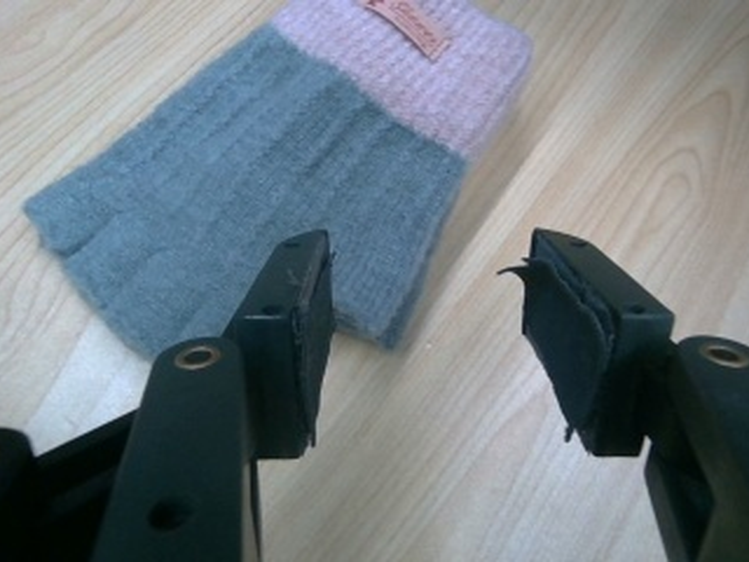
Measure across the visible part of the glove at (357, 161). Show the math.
Physical span ~ 16.2 cm
Edge pixels: (123, 339), (524, 35)
Apparent span = sqrt((524 - 123)**2 + (339 - 35)**2) = 503 px
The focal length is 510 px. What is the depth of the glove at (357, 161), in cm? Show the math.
Depth = focal length * physical span / apparent span = 510 * 16.2 / 503 = 16.4 cm
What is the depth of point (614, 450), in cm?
8.6
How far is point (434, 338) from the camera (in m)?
0.165
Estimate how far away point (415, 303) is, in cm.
16.5
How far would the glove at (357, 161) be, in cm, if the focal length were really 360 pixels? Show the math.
Depth = focal length * physical span / apparent span = 360 * 16.2 / 503 = 11.6 cm
